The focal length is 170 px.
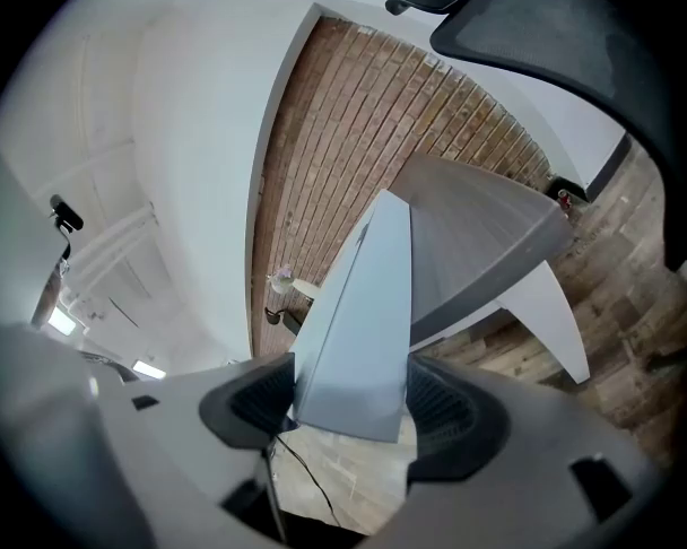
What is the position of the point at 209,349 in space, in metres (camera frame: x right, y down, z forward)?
(-3.708, 2.077, 3.782)

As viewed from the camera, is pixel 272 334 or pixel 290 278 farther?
pixel 272 334

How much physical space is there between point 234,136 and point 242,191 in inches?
12.44

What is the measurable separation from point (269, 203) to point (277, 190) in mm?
125

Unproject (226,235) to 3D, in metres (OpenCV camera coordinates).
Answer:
(-0.895, -0.299, 1.141)

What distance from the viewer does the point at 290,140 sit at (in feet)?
2.457

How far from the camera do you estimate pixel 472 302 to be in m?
0.096

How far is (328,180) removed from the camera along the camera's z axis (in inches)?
33.47

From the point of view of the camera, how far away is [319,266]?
1.274 m

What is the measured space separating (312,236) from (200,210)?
0.931 meters

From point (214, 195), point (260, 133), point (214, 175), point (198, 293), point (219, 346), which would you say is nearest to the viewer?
point (260, 133)

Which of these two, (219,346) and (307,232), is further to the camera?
(219,346)

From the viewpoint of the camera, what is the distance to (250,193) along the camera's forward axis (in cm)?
88.3

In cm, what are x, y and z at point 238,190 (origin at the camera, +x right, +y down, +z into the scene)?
(-62.7, -50.4, 86.8)

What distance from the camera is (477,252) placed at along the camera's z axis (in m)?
0.095

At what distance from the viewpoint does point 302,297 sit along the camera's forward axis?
5.258ft

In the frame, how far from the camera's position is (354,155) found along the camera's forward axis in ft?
2.408

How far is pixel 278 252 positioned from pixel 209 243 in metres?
0.670

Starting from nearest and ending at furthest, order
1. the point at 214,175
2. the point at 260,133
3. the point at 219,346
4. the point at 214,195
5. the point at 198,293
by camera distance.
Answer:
1. the point at 260,133
2. the point at 214,175
3. the point at 214,195
4. the point at 198,293
5. the point at 219,346

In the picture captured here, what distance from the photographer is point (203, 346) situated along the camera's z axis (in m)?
3.740

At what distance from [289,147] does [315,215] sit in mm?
417

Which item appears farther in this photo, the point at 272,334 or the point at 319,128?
the point at 272,334

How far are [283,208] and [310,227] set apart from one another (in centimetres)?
22.1
